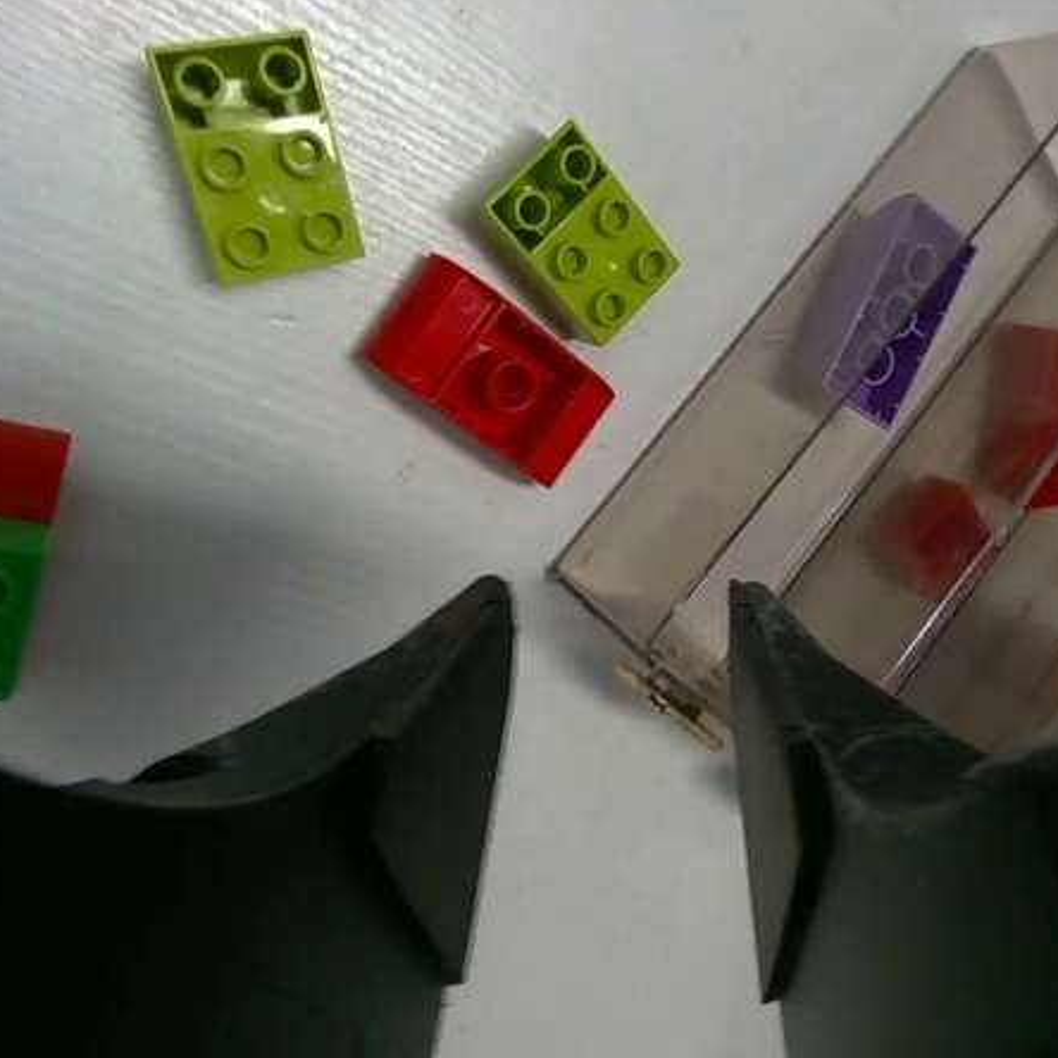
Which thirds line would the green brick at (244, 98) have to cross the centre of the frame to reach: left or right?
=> Right.
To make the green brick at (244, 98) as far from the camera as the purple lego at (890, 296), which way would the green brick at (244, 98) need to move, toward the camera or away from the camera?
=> Away from the camera.
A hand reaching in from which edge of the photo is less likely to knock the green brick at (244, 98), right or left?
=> Right.
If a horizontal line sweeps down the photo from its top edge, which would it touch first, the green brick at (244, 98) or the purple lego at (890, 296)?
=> The green brick.
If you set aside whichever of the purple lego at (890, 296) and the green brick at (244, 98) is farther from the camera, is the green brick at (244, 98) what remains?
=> Yes.
